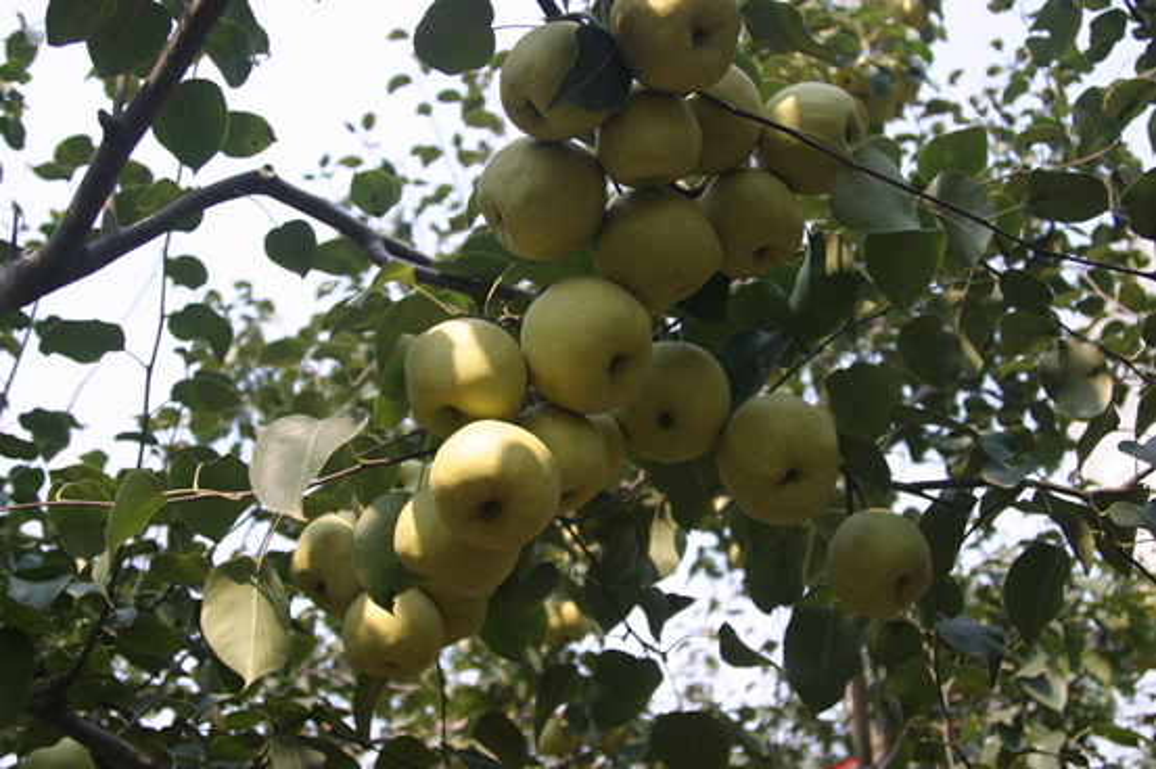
Judging from the image, the green leaf at pixel [247, 617] is about 2.8 inches long.
For the yellow pear at pixel [588, 345], the width is 2.9 inches.
The estimated width of the green leaf at pixel [247, 617] is 2.0 inches.
